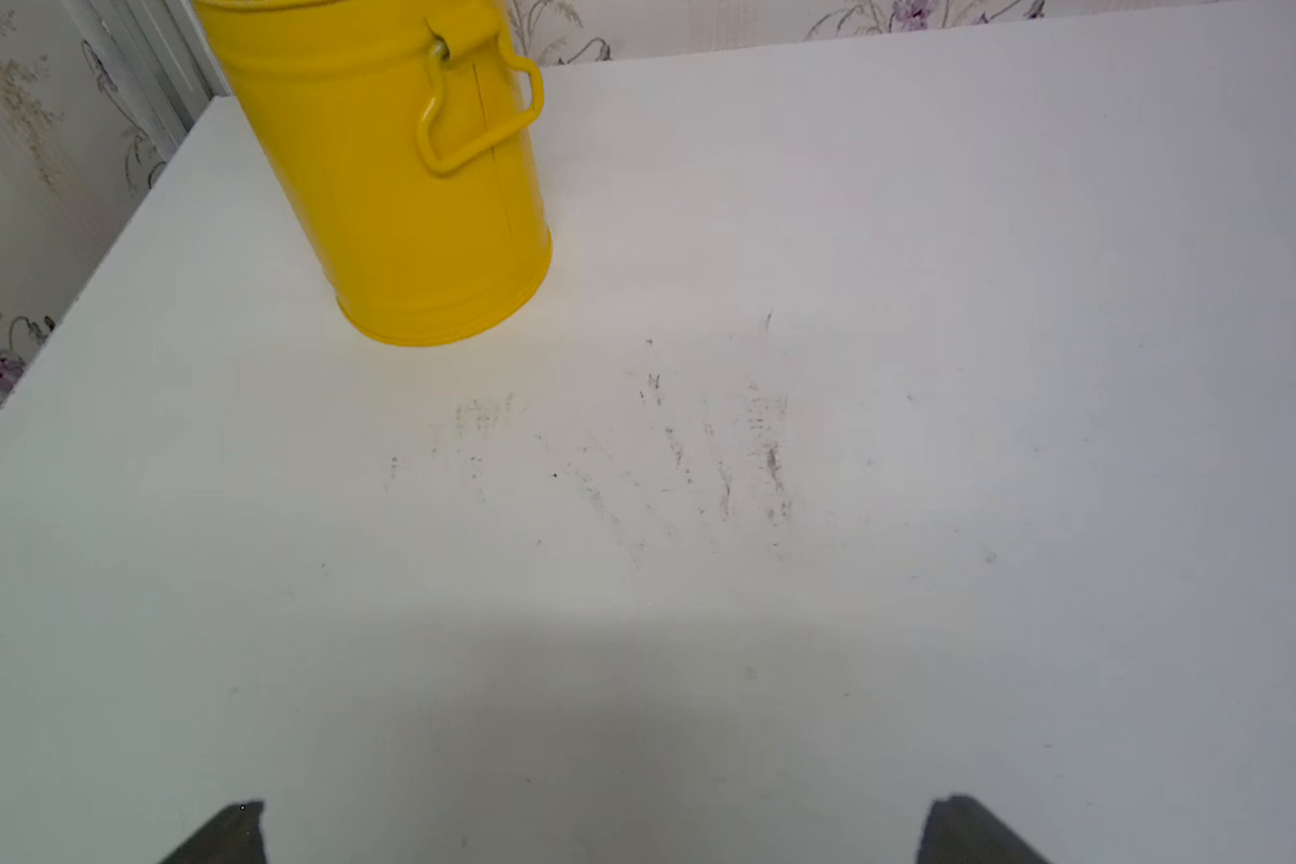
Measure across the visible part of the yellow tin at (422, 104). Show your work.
Real size ≈ 8.6 cm
Edges: (278, 178), (519, 55)
Apparent size = √((519 - 278)² + (178 - 55)²) = 271 px
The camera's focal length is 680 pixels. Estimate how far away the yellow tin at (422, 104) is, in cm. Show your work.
Depth = focal length × real size / apparent size = 680 × 8.6 / 271 = 21.6 cm
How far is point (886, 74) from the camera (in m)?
0.34
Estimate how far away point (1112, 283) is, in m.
0.24
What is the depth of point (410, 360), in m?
0.26
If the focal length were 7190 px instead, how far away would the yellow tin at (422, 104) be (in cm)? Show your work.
Depth = focal length × real size / apparent size = 7190 × 8.6 / 271 = 228.2 cm
